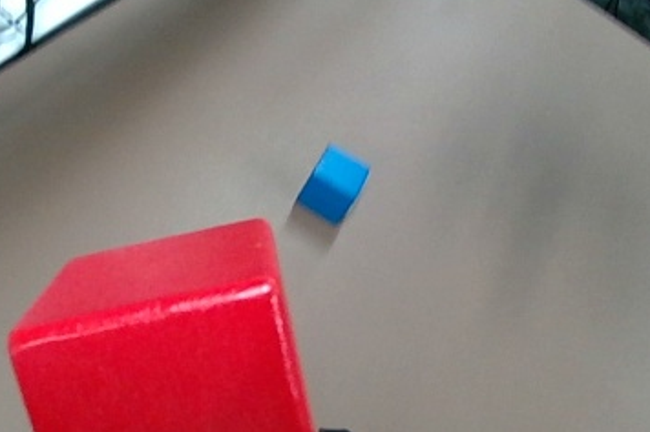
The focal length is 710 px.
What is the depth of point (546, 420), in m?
0.676
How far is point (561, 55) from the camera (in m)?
1.098
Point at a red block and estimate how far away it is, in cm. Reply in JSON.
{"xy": [157, 372], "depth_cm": 12.0}
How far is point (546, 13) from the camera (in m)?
1.165
